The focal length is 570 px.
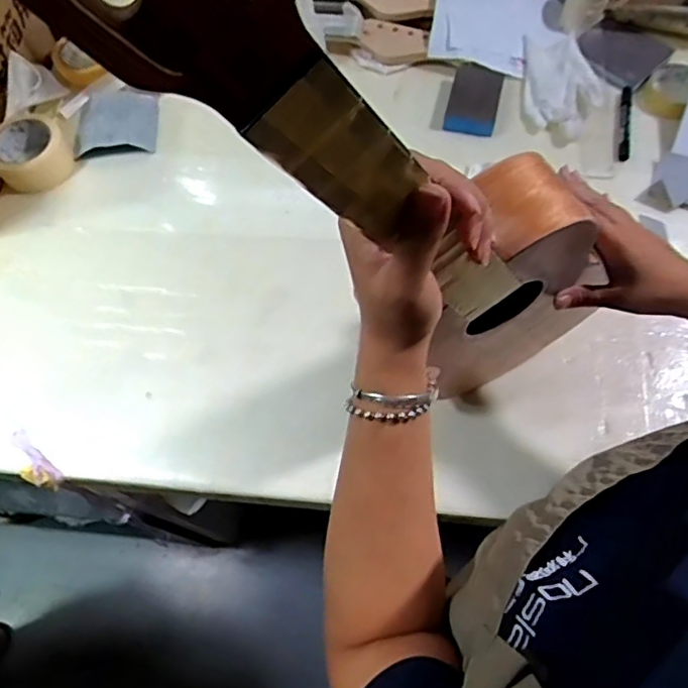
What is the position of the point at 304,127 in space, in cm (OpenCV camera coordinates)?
(-1.3, -7.0, 18.5)

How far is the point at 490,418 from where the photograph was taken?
0.628 meters

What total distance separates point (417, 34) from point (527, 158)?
50.5cm

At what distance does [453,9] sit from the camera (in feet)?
2.523

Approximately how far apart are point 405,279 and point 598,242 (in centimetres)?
26.1

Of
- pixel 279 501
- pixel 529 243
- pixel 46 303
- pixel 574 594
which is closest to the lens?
pixel 574 594

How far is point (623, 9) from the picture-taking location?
75.6 cm

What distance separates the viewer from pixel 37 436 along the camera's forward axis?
2.117 ft

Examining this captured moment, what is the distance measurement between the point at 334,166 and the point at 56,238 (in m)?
0.664

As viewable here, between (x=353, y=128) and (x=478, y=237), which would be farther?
(x=478, y=237)

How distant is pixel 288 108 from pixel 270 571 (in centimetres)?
119.1

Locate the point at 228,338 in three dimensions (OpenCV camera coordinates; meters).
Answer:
(-0.135, -0.006, 0.669)

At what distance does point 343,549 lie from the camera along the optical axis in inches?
13.38

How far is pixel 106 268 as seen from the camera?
732 millimetres

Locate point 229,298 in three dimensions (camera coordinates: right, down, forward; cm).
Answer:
(-13.6, -5.4, 68.1)

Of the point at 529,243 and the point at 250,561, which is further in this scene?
the point at 250,561

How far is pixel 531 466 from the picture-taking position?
60.7cm

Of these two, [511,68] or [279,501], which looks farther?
[511,68]

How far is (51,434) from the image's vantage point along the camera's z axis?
2.116ft

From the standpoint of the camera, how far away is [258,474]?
2.060 ft

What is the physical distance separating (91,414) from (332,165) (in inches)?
21.54

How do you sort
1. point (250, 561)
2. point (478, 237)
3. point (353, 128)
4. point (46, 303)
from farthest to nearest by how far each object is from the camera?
1. point (250, 561)
2. point (46, 303)
3. point (478, 237)
4. point (353, 128)

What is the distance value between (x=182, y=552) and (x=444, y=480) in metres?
0.885
